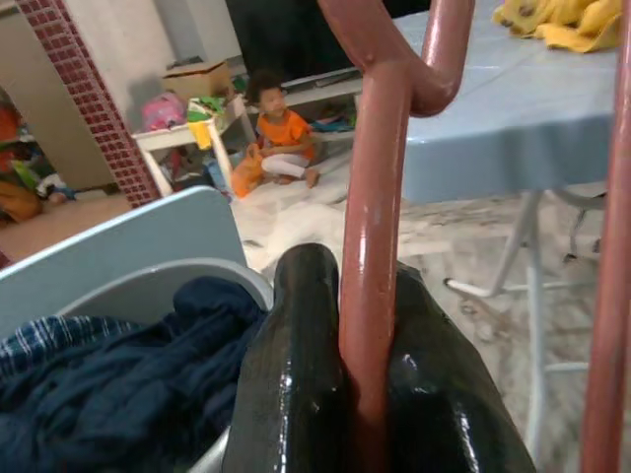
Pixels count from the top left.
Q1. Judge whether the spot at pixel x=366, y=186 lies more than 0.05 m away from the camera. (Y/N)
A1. Y.

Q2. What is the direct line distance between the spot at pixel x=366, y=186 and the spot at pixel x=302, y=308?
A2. 0.024 m.

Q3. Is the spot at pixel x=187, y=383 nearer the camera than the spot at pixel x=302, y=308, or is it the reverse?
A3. The spot at pixel x=302, y=308.

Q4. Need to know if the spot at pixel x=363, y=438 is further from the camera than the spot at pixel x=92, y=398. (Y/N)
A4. N.

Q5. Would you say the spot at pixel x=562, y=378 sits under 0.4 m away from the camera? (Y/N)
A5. N.

